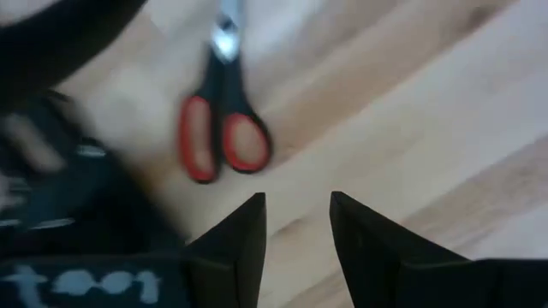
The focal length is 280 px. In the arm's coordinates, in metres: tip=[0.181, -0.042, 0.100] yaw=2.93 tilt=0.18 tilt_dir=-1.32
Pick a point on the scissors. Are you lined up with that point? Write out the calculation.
Scissors: pixel (217, 112)
Going straight down, the gripper lands at: (301, 155)
Gap right in the image ≈ -0.064 m
Gap up in the image ≈ 0.033 m
Image right, in the arm's axes = (cos(yaw), sin(yaw)) = (cos(2.93), sin(2.93)) = (-0.978, 0.210)
Image up, in the arm's axes = (-sin(yaw), cos(yaw)) = (-0.210, -0.978)
Move = gap right × image right + gap up × image up = -0.064 × (-0.978, 0.210) + 0.033 × (-0.210, -0.978) = (0.056, -0.046) m
New position = tip + move = (0.181, -0.042) + (0.056, -0.046) = (0.237, -0.088) m
Length of the move = √(0.056² + (-0.046)²) = 0.072 m
Lined up (within 0.02 m)? 0.072 ≥ 0.02, so no
